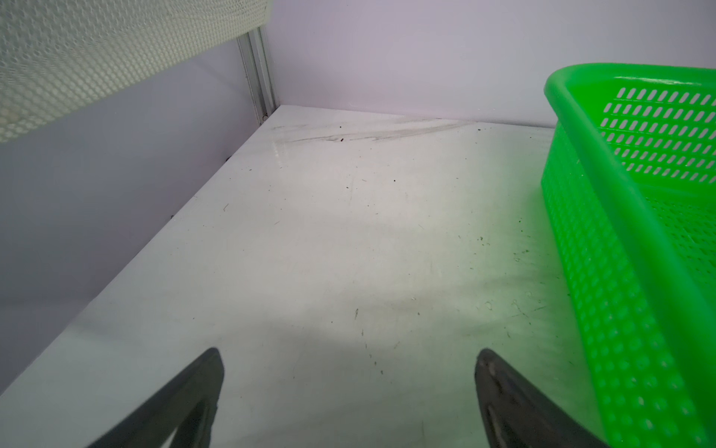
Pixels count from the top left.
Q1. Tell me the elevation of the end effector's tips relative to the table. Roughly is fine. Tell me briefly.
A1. The tool tip's height over the table is 75 mm.

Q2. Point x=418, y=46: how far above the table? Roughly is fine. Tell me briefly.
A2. Point x=418, y=46 is 81 mm above the table.

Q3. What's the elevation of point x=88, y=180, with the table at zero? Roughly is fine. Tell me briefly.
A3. Relative to the table, the height of point x=88, y=180 is 62 mm.

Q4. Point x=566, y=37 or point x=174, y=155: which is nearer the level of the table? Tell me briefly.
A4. The one that's lower is point x=174, y=155.

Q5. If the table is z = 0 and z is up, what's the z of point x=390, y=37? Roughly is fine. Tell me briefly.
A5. Relative to the table, the height of point x=390, y=37 is 90 mm.

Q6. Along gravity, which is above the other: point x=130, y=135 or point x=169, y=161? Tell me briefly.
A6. Of point x=130, y=135 and point x=169, y=161, point x=130, y=135 is higher.

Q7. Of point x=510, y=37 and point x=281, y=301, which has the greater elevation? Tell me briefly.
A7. Of point x=510, y=37 and point x=281, y=301, point x=510, y=37 is higher.

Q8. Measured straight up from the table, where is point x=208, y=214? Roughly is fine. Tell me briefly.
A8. Measured up from the table, point x=208, y=214 is at 0 mm.

